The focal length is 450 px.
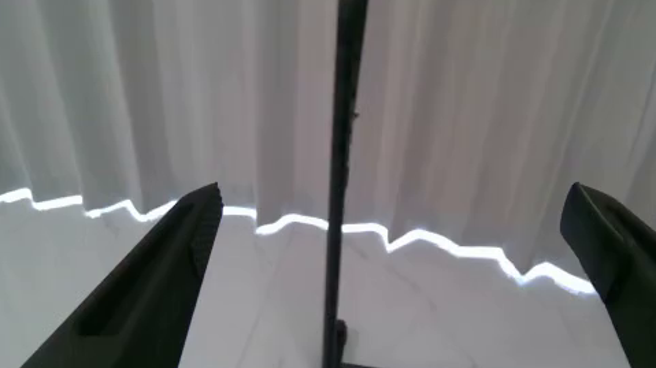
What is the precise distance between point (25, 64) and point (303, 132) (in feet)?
2.676

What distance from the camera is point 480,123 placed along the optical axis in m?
1.242

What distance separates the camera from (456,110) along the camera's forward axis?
49.31 inches

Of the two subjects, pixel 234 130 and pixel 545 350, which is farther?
pixel 234 130

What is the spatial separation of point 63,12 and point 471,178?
48.13 inches

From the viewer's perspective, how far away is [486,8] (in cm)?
111.8

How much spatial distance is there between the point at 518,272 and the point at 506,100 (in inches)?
20.61

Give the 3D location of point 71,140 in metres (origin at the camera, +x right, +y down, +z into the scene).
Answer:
(-0.769, -0.129, 1.396)

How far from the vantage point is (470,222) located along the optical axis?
4.532 ft

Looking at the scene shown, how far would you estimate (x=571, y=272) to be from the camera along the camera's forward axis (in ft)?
4.314

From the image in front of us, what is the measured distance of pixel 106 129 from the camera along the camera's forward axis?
4.611ft

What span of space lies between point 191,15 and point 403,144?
0.671 metres

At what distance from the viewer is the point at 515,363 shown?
1023mm

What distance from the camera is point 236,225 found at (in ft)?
4.716

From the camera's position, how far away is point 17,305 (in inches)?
45.07

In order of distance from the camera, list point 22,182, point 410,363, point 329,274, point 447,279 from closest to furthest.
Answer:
point 329,274
point 410,363
point 447,279
point 22,182

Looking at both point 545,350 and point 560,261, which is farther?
point 560,261

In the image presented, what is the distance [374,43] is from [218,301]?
2.589 feet

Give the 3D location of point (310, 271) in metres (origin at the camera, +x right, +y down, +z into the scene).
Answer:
(-0.053, 0.255, 1.283)

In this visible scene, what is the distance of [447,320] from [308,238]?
1.612 ft

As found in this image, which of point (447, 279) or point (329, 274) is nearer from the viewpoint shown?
point (329, 274)

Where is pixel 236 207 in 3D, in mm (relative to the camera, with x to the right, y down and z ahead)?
(-299, 79, 1472)

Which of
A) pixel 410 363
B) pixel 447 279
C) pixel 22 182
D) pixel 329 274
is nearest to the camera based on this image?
pixel 329 274
